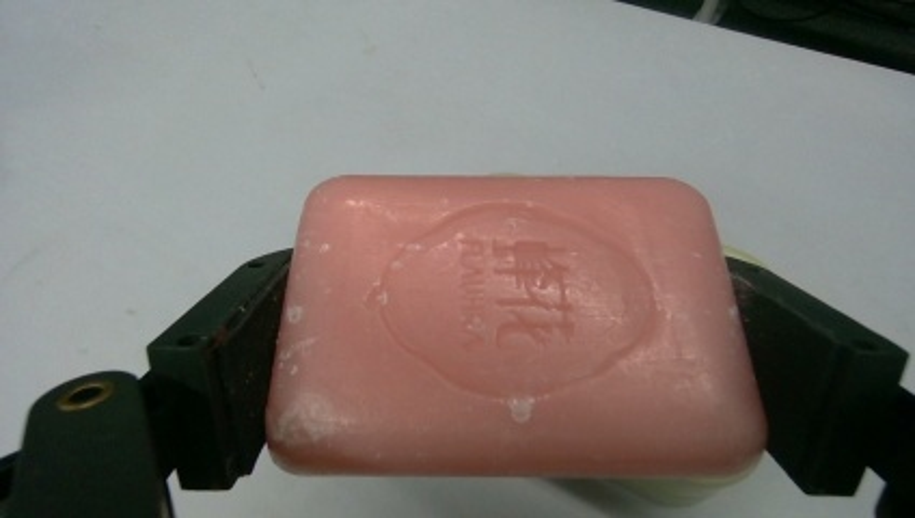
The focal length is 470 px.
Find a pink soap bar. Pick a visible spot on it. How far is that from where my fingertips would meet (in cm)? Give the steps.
Where the fingertips would meet: at (493, 286), depth ≈ 11.2 cm
Pink soap bar: at (512, 335), depth ≈ 7.2 cm
Ahead = object depth − fingertip depth = 7.2 − 11.2 = -4.0 cm
Right of the fingertips ≈ 0.0 cm
Down from the fingertips ≈ 0.5 cm
Total distance = √(ahead² + right² + down²) = √((-4.0)² + 0.0² + 0.5²) = 4.0 cm
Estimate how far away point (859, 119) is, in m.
0.244
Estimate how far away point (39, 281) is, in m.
0.214
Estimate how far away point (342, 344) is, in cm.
7.2
